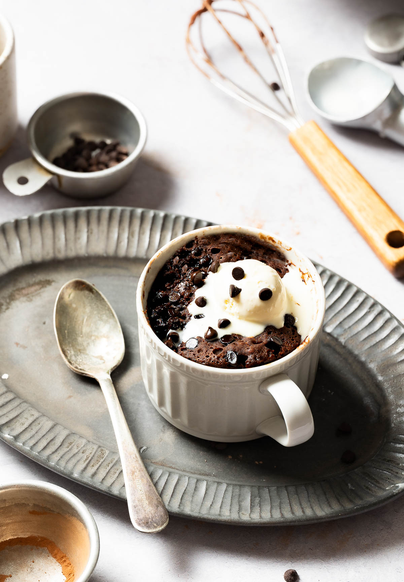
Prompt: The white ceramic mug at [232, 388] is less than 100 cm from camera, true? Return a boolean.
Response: true

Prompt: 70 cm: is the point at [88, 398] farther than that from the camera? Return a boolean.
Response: false

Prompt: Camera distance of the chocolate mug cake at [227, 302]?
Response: 45.9 cm

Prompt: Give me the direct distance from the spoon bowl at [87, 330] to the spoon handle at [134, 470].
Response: 9.3 cm

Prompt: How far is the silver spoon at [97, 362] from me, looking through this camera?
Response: 50.1 cm

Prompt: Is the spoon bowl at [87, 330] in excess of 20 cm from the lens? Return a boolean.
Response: true

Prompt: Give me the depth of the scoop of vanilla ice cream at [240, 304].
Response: 45.5 cm

